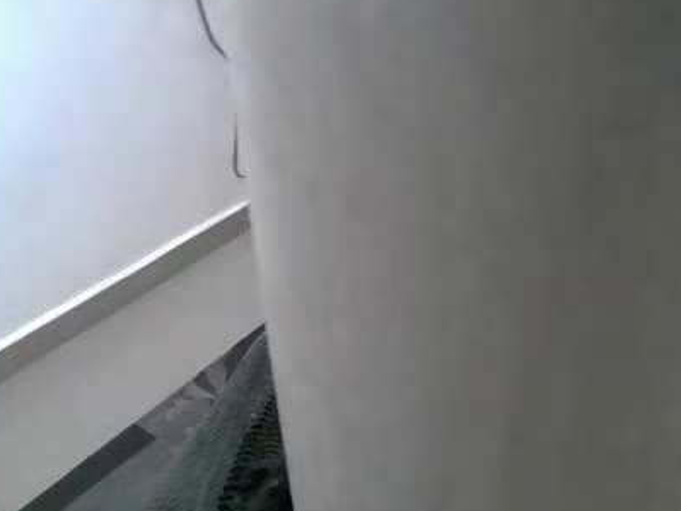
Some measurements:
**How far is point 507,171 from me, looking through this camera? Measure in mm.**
44

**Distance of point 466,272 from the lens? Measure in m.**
0.048

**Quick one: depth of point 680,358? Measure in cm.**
4.8

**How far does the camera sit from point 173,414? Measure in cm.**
31.2

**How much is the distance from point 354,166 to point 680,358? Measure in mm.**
27

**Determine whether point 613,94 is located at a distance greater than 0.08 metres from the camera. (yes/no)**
no

